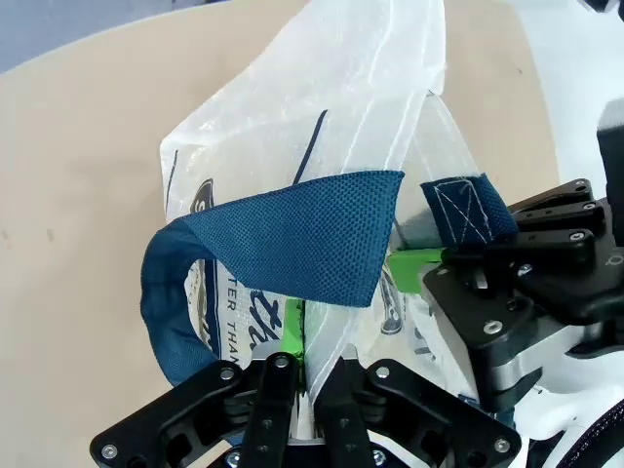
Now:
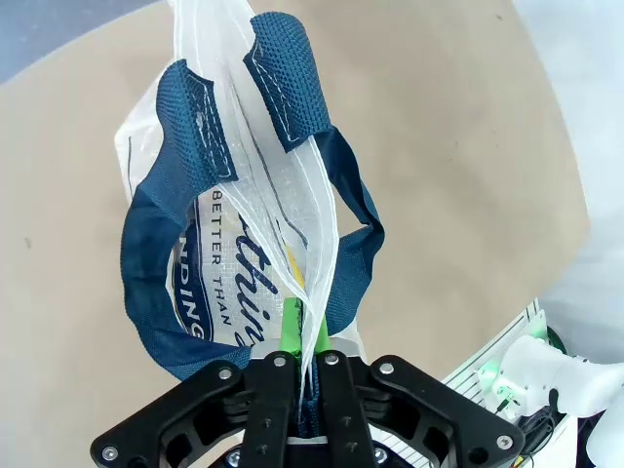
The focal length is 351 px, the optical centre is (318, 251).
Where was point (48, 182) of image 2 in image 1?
[79, 173]
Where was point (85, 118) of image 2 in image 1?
[127, 111]
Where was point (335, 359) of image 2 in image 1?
on the gripper
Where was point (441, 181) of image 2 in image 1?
hidden
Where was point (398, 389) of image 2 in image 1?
on the gripper
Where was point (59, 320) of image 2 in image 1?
[80, 318]
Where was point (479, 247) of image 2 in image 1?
hidden
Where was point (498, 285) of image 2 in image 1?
hidden
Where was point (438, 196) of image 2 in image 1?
hidden
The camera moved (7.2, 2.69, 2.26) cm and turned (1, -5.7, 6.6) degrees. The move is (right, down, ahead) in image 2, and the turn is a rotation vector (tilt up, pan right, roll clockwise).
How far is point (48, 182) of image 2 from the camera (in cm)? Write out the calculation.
In image 1: (79, 173)
Lens distortion: too large to triangulate
Depth ~ 29.4 cm
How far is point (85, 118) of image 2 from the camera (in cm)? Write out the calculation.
In image 1: (127, 111)
Lens distortion: too large to triangulate
Depth ~ 30.3 cm
